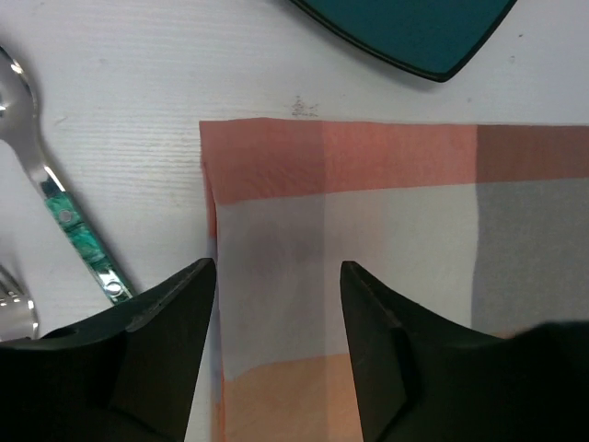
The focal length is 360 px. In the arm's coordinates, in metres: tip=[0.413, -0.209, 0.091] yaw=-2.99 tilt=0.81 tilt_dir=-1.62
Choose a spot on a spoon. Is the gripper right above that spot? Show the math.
Spoon: pixel (19, 103)
Where the gripper would land: (258, 245)
Error right in the picture: about -0.123 m
Error up in the picture: about 0.076 m
Picture right, in the arm's axes = (cos(yaw), sin(yaw)) = (cos(-2.99), sin(-2.99)) = (-0.989, -0.151)
Picture up, in the arm's axes = (-sin(yaw), cos(yaw)) = (0.151, -0.989)
Move = error right * picture right + error up * picture up = -0.123 * (-0.989, -0.151) + 0.076 * (0.151, -0.989) = (0.133, -0.057) m
Goal = tip + move = (0.413, -0.209) + (0.133, -0.057) = (0.546, -0.266) m
Distance to move = sqrt(0.133^2 + (-0.057)^2) = 0.145 m
Lined up (within 0.02 m)? 0.145 >= 0.02, so no
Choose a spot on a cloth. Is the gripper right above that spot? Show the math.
Cloth: pixel (467, 216)
Where the gripper would land: (258, 245)
Error right in the picture: about 0.135 m
Error up in the picture: about 0.016 m
Picture right, in the arm's axes = (cos(yaw), sin(yaw)) = (cos(-2.99), sin(-2.99)) = (-0.989, -0.151)
Picture up, in the arm's axes = (-sin(yaw), cos(yaw)) = (0.151, -0.989)
Move = error right * picture right + error up * picture up = 0.135 * (-0.989, -0.151) + 0.016 * (0.151, -0.989) = (-0.131, -0.036) m
Goal = tip + move = (0.413, -0.209) + (-0.131, -0.036) = (0.282, -0.245) m
Distance to move = sqrt((-0.131)^2 + (-0.036)^2) = 0.136 m
Lined up (within 0.02 m)? 0.136 >= 0.02, so no
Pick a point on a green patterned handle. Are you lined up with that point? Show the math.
Green patterned handle: pixel (62, 207)
Where the gripper would land: (258, 245)
Error right in the picture: about -0.104 m
Error up in the picture: about 0.023 m
Picture right, in the arm's axes = (cos(yaw), sin(yaw)) = (cos(-2.99), sin(-2.99)) = (-0.989, -0.151)
Picture up, in the arm's axes = (-sin(yaw), cos(yaw)) = (0.151, -0.989)
Move = error right * picture right + error up * picture up = -0.104 * (-0.989, -0.151) + 0.023 * (0.151, -0.989) = (0.106, -0.007) m
Goal = tip + move = (0.413, -0.209) + (0.106, -0.007) = (0.519, -0.216) m
Distance to move = sqrt(0.106^2 + (-0.007)^2) = 0.106 m
Lined up (within 0.02 m)? 0.106 >= 0.02, so no
